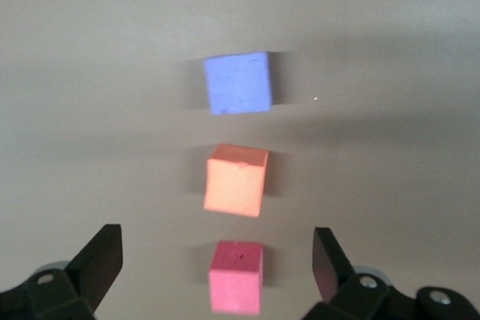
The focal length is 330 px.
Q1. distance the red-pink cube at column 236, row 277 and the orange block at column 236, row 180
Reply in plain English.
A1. Roughly 124 millimeters in a straight line.

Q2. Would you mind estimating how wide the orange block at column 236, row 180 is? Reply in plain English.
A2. The orange block at column 236, row 180: about 64 millimeters.

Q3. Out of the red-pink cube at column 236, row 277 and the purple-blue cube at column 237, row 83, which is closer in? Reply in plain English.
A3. The closer one is the purple-blue cube.

